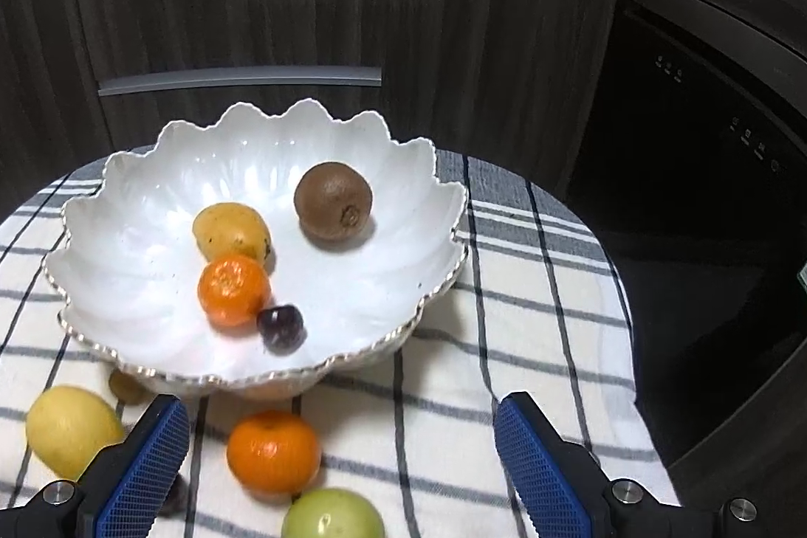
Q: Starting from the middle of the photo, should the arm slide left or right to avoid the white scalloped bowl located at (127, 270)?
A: Right.
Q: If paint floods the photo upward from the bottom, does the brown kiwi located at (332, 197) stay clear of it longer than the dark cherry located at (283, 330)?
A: Yes.
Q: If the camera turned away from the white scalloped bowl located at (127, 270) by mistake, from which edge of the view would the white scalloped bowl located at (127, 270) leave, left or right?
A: Left.
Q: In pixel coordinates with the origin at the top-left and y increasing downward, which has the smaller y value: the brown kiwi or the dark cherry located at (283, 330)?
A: The brown kiwi.
